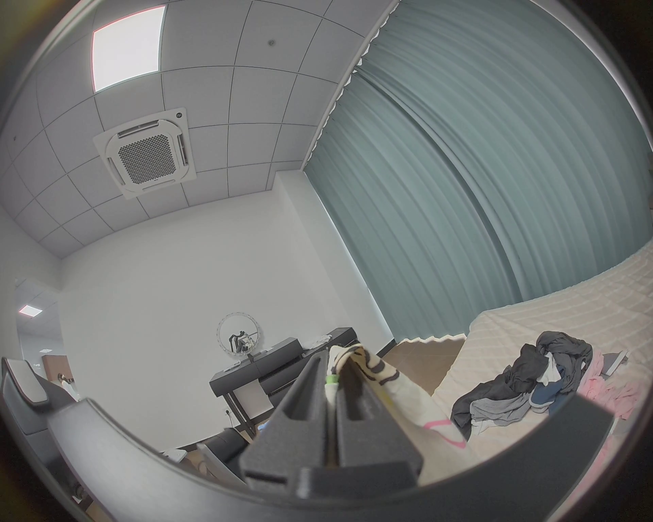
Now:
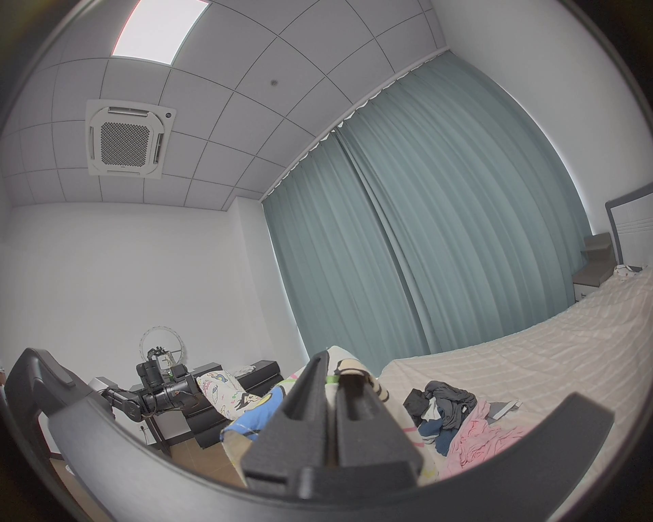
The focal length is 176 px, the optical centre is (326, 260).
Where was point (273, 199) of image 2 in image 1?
[314, 163]
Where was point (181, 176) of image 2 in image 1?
[216, 168]
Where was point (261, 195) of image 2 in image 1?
[300, 163]
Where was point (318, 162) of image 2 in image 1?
[351, 108]
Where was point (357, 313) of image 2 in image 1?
[434, 264]
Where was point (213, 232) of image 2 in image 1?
[264, 213]
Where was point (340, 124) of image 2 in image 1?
[359, 62]
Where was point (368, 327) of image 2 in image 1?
[448, 278]
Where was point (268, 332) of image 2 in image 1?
[340, 299]
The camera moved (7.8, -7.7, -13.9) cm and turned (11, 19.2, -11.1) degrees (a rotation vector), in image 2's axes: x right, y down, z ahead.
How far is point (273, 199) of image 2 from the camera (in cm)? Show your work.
Same point in image 1: (314, 163)
Lens distortion: too large to triangulate
Estimated depth ~ 259.2 cm
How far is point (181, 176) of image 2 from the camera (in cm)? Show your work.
Same point in image 1: (216, 168)
Lens distortion: too large to triangulate
Estimated depth ~ 163.5 cm
